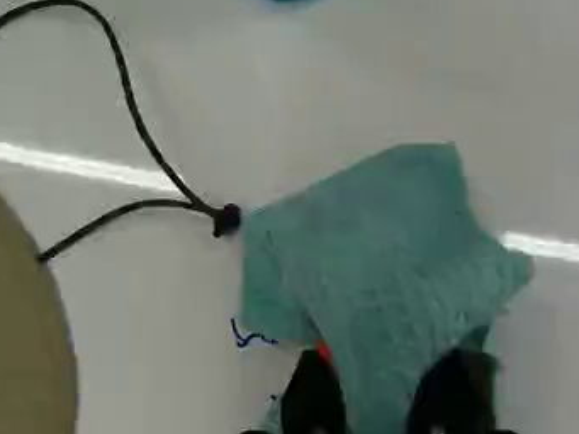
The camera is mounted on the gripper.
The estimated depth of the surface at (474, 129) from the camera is 0.234 meters.
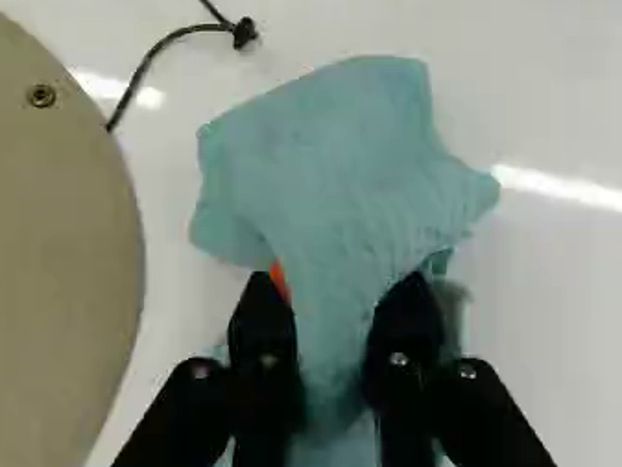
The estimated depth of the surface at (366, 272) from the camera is 0.131 meters.
